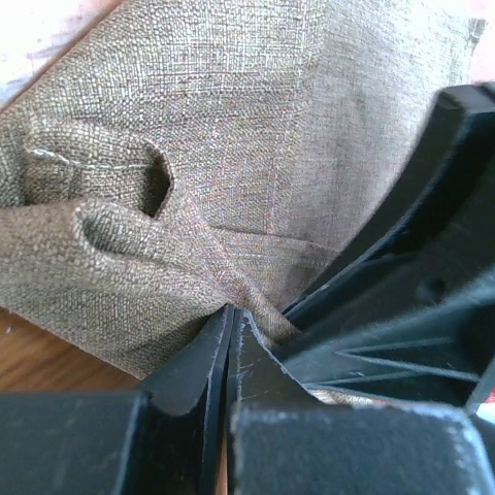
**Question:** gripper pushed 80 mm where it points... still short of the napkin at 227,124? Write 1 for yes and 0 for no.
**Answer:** 0

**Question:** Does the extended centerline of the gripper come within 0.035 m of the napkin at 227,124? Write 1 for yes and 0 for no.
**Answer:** 0

